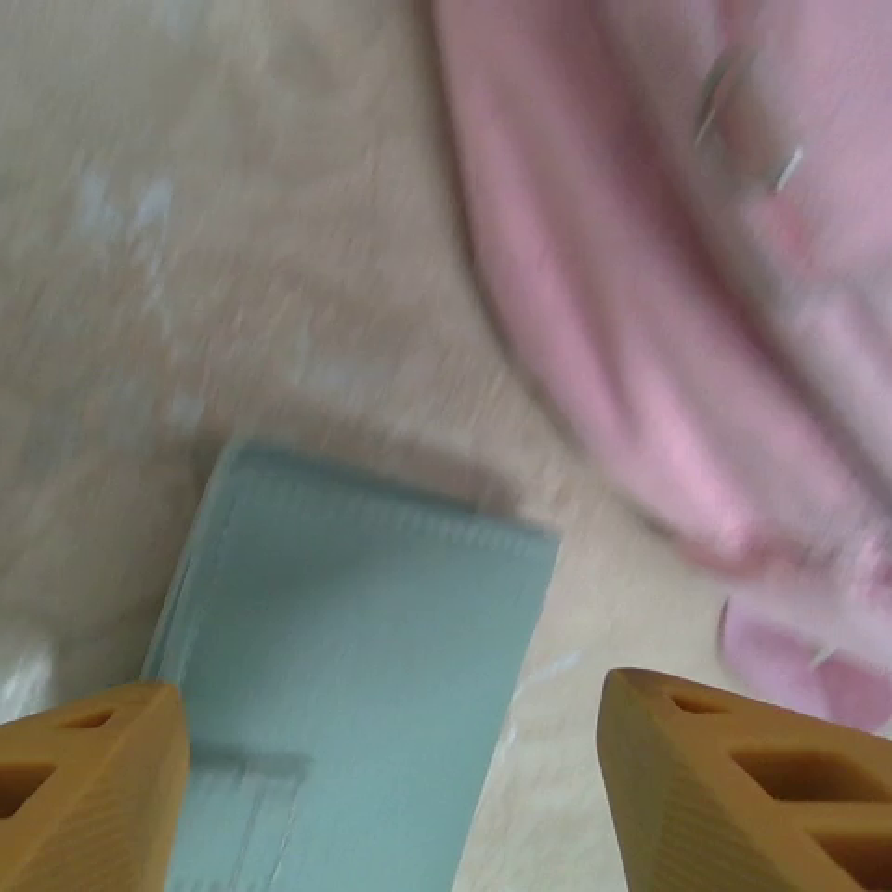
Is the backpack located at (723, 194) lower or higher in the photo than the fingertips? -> In the photo, the backpack located at (723, 194) appears higher than the fingertips.
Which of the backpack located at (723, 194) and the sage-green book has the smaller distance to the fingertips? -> It would be the sage-green book.
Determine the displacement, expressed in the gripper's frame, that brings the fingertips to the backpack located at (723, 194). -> The gripper should go 0.051 m to the right, 0.058 m up and 0.051 m forward.
